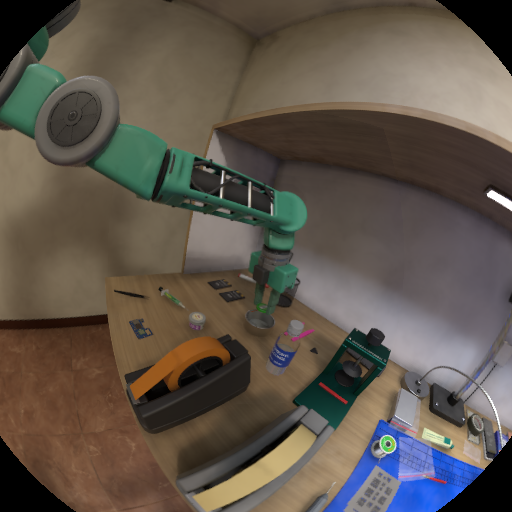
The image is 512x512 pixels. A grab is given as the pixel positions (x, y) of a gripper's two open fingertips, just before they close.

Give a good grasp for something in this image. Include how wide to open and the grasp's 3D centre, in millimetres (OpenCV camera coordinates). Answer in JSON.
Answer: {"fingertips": [[280, 330], [302, 340]], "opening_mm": 49, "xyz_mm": [69, 155, 339]}

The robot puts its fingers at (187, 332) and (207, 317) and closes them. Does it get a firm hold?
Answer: Yes

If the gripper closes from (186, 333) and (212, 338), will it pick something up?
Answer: No

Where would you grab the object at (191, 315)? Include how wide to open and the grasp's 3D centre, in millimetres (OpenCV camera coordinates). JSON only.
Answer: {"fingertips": [[184, 322], [208, 325]], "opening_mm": 62, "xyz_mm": [-149, 171, 437]}

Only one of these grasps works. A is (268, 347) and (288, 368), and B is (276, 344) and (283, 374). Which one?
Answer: A

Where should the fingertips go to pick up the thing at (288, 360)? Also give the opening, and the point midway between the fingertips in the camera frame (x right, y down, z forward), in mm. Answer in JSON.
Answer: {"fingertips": [[265, 351], [294, 364]], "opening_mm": 66, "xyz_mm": [49, 208, 343]}

